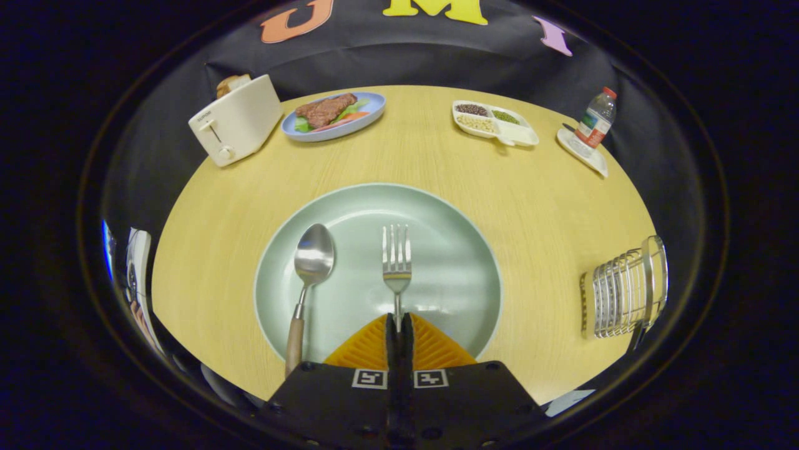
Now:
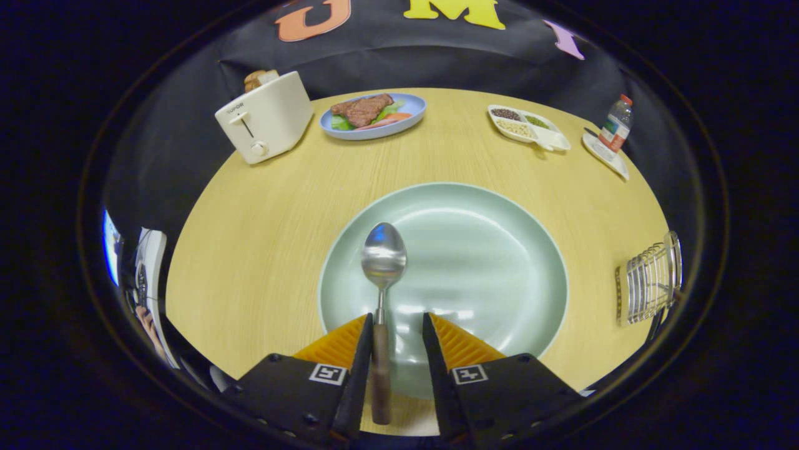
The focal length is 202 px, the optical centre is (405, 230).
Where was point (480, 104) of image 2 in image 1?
[447, 100]
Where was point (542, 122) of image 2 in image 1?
[512, 117]
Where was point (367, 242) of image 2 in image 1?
[300, 243]
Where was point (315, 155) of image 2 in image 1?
[276, 157]
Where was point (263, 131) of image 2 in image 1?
[230, 136]
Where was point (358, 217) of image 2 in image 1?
[291, 218]
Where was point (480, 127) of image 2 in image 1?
[440, 123]
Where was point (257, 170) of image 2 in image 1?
[226, 172]
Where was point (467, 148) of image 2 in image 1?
[419, 146]
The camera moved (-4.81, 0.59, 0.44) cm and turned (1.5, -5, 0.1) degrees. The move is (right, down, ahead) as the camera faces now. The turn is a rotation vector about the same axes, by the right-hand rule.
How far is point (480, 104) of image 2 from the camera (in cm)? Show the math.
In image 1: (447, 100)
Lens distortion: too large to triangulate
Depth by eye ≈ 37.8 cm
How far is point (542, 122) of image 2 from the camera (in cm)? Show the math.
In image 1: (512, 117)
Lens distortion: too large to triangulate
Depth by eye ≈ 30.2 cm
